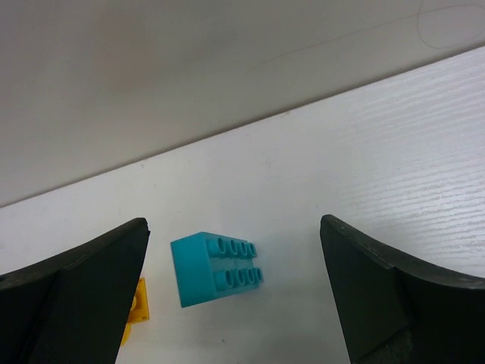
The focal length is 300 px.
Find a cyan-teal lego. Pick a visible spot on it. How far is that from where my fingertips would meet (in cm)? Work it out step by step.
Where the fingertips would meet: pixel (233, 222), depth ≈ 14.9 cm
Cyan-teal lego: pixel (214, 267), depth ≈ 13.5 cm
Ahead = object depth - fingertip depth = 13.5 - 14.9 = -1.4 cm
Right of the fingertips ≈ -0.8 cm
Down from the fingertips ≈ 1.8 cm
Distance = sqrt(ahead^2 + right^2 + down^2) = sqrt((-1.4)^2 + (-0.8)^2 + 1.8^2) = 2.4 cm
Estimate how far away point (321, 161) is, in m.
0.190
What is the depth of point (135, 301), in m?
0.220
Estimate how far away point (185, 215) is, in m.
0.229
